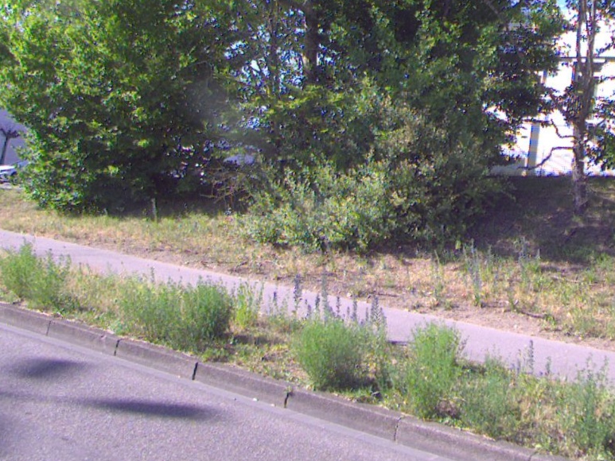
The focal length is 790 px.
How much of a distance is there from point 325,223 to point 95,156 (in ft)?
20.4

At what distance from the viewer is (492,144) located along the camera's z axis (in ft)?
44.0

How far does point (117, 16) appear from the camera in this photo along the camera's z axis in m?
15.8

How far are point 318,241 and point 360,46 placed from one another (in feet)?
16.8

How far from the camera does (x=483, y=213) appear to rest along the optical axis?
12.9 meters

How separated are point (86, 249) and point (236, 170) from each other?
4.22 meters

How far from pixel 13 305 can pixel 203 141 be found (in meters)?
7.49

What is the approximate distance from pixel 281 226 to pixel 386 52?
352cm

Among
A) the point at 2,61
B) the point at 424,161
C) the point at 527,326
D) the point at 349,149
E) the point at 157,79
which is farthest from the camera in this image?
the point at 2,61

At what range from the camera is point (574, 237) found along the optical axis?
1197 cm

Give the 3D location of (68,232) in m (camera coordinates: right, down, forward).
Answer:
(-4.39, 0.03, 15.29)

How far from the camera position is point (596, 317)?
375 inches

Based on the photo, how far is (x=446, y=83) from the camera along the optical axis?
47.4 feet

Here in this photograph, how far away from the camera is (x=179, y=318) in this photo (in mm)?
7182

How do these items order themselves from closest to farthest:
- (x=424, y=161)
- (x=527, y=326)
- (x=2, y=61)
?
(x=527, y=326) → (x=424, y=161) → (x=2, y=61)

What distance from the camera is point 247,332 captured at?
7.91 m

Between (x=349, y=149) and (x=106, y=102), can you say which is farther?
(x=106, y=102)

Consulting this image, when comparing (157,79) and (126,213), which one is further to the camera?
(126,213)

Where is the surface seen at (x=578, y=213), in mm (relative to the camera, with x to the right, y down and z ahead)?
(4514, -275, 12647)

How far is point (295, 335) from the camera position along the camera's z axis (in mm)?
7869

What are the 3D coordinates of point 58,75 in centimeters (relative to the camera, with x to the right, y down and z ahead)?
(-472, -287, 1579)

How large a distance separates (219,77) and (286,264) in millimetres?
3502

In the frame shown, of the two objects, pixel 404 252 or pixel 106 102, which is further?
pixel 106 102
